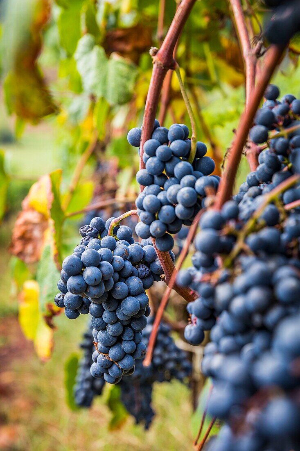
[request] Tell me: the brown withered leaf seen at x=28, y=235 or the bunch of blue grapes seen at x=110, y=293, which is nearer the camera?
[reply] the bunch of blue grapes
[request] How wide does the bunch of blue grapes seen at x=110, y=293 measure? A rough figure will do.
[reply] 64 mm
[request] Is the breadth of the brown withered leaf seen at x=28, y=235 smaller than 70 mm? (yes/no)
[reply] yes
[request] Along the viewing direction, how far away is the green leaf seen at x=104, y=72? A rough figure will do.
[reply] 558 mm
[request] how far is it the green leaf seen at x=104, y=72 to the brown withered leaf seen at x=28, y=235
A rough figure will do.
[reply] 175 mm
